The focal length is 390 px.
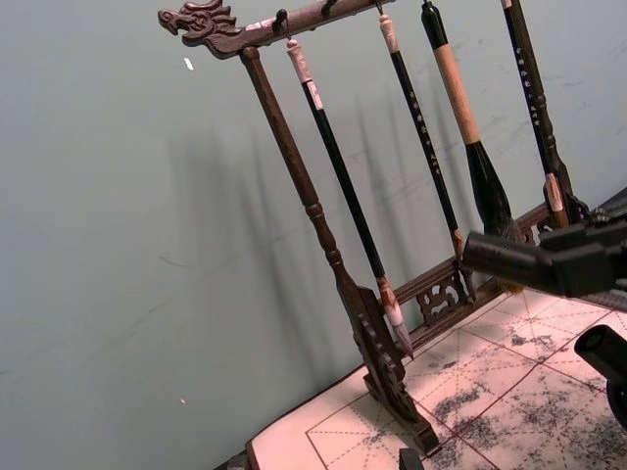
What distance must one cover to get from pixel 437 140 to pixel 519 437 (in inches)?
11.66

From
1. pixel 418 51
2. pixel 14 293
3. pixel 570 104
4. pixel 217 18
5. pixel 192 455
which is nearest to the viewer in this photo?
pixel 217 18

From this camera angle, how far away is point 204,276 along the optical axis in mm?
362

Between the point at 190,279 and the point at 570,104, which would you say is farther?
the point at 570,104

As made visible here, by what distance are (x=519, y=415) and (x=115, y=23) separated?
431mm

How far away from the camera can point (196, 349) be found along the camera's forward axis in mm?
366

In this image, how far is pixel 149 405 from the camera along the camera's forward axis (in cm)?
35.6

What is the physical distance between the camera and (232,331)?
1.232 ft

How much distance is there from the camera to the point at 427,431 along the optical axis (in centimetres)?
25.6

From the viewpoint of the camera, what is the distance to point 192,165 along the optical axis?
350 mm

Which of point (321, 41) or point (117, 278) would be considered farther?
point (321, 41)

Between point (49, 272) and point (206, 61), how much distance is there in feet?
0.742

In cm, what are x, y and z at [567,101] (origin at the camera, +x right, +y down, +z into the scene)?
(31.9, -16.2, 48.3)

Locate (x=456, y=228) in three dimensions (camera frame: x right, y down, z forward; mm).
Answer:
(124, 0, 339)

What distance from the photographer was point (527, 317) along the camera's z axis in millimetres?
329

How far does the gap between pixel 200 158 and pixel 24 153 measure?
137mm

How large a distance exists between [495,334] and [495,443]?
10.1 cm

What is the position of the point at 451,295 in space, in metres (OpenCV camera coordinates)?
(0.115, 0.056, 0.325)

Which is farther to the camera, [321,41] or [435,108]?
[435,108]

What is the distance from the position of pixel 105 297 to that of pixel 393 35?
12.90 inches

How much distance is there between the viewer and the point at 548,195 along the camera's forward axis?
1.132 feet

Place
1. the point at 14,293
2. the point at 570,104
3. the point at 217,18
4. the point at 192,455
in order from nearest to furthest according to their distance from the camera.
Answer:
the point at 217,18 < the point at 14,293 < the point at 192,455 < the point at 570,104

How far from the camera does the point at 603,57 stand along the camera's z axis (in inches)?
19.58
